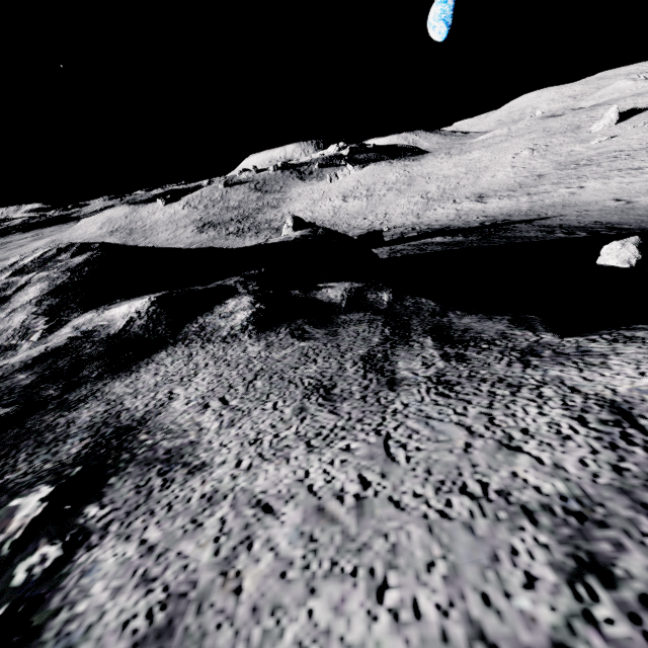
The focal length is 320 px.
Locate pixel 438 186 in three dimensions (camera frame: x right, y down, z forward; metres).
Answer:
(17.69, -21.12, 49.88)

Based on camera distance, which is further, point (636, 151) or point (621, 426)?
point (636, 151)

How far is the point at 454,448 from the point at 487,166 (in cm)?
5881

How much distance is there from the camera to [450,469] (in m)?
1.10

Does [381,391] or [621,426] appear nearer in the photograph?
[621,426]

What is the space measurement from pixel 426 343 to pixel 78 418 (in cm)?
224

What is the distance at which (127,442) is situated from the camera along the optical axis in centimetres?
165

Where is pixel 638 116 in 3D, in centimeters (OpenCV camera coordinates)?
(4012, -2642, 4134)

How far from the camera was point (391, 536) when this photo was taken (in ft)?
3.04

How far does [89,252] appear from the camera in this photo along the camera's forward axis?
5672 millimetres

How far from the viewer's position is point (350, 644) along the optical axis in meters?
0.71

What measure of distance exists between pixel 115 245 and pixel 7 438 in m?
5.32

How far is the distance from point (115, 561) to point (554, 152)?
189 feet

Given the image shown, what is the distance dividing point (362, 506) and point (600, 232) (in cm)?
1742

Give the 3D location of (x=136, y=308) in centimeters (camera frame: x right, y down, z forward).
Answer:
(-198, -17, 341)

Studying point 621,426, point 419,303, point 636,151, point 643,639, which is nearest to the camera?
point 643,639

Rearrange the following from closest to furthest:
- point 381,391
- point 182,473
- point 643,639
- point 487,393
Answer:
point 643,639, point 182,473, point 487,393, point 381,391

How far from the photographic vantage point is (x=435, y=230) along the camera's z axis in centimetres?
2336

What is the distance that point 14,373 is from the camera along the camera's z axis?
2545mm

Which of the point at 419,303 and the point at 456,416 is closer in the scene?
the point at 456,416

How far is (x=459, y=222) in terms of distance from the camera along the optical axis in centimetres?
2597

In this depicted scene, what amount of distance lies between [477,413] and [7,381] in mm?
3217

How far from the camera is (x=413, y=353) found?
206 centimetres
